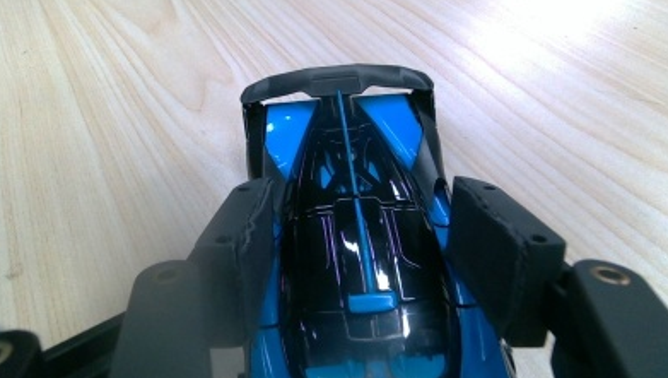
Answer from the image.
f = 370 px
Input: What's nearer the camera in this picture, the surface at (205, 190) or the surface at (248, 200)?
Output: surface at (248, 200)
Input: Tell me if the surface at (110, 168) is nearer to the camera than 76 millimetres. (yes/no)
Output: no
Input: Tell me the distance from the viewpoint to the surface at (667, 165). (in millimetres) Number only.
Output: 146
